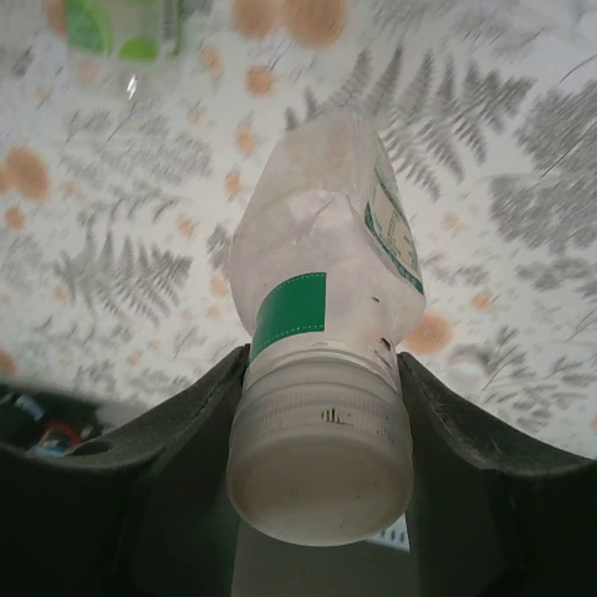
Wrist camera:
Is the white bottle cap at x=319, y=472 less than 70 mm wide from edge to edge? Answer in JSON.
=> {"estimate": true}
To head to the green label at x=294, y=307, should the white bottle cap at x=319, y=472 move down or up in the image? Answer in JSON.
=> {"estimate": "up"}
